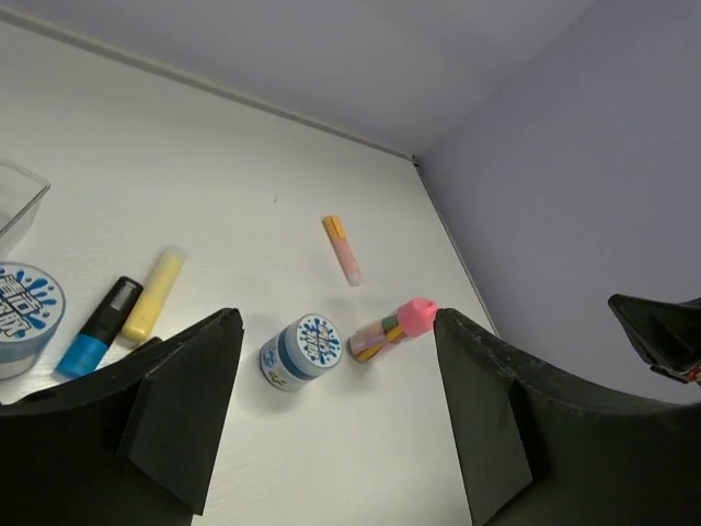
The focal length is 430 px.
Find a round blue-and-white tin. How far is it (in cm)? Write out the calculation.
Location: (305, 351)
Endpoints: (266, 376), (336, 329)
Size in the image = √((336 - 266)² + (376 - 329)²) = 84 px
Actual size ≈ 9.0 cm
Distance = focal length · actual size / size in the image = 430 · 9.0 / 84 = 46.1 cm
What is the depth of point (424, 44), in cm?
77.2
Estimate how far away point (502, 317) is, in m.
0.920
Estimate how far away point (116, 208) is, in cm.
44.9
